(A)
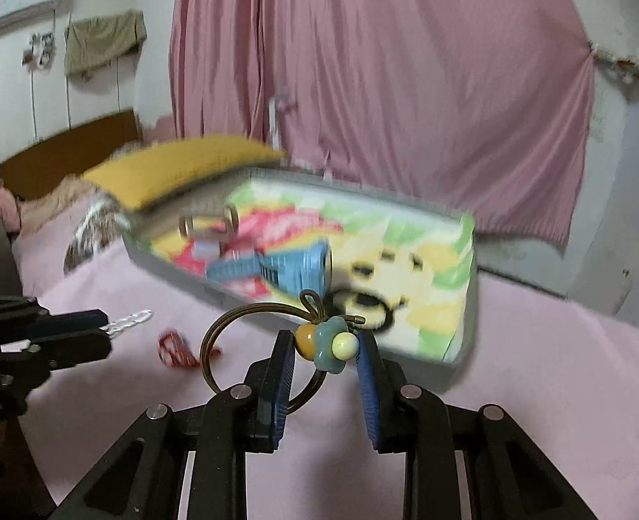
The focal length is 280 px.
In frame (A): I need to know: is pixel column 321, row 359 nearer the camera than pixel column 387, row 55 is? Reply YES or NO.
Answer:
YES
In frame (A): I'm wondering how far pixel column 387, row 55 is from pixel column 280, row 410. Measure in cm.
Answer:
134.2 cm
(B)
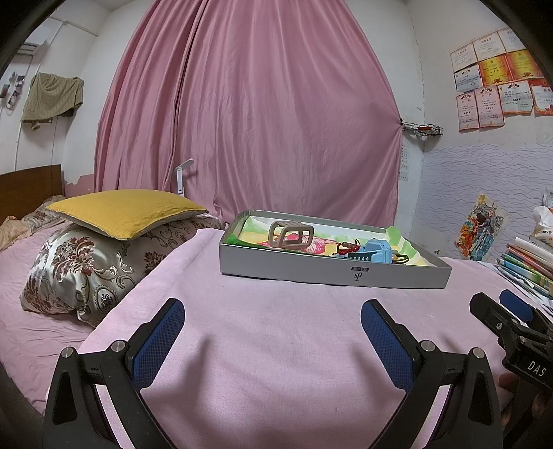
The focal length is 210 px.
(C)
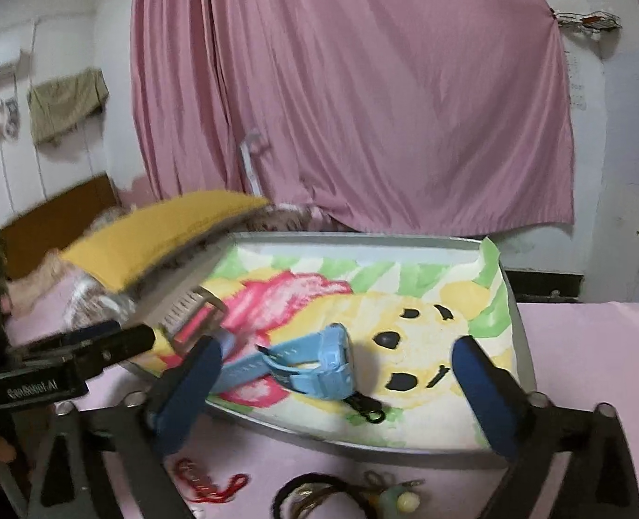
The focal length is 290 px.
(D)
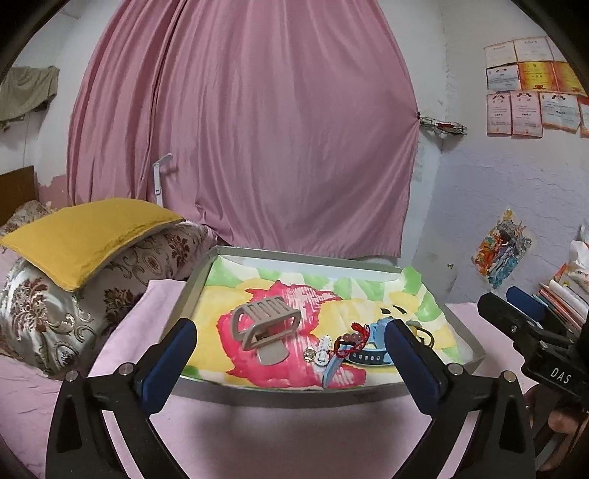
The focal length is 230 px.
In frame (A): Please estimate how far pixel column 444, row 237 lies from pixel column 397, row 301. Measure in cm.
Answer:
14.4 cm
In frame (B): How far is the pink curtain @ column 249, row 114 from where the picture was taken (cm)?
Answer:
123.6 cm
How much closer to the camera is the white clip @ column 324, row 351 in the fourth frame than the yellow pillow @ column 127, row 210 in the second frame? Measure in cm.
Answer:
25.3 cm
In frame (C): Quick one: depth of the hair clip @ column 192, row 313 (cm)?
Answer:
21.8 cm
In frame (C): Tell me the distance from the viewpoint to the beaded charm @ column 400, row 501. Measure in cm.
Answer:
9.9 cm
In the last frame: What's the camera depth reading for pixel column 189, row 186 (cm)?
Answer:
121.0 cm
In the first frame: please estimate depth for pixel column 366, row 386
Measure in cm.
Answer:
8.9 cm
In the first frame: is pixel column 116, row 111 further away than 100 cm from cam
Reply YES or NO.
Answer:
YES
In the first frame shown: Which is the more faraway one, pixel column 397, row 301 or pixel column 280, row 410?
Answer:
pixel column 397, row 301
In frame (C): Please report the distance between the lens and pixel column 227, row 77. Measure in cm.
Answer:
122.0 cm
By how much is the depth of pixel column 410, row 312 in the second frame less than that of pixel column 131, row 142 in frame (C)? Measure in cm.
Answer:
153.8 cm
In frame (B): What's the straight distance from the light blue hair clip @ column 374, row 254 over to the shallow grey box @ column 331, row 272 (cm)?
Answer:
8.3 cm
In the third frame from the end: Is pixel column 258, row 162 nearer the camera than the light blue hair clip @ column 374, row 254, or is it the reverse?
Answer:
the light blue hair clip @ column 374, row 254
